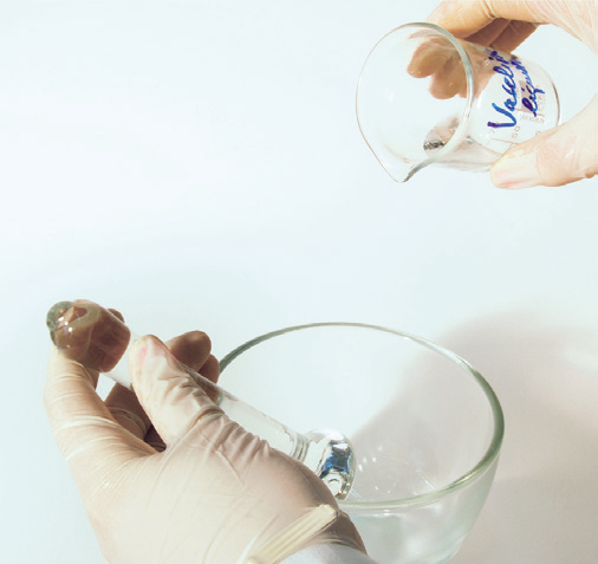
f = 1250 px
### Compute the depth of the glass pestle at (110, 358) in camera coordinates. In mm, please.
465 mm

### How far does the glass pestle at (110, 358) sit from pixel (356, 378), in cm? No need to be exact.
14 cm

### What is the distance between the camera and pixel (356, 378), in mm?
563 mm

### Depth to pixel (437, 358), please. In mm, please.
539 mm

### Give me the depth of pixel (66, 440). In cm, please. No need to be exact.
46 cm

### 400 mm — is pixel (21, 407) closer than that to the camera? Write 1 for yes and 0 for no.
0

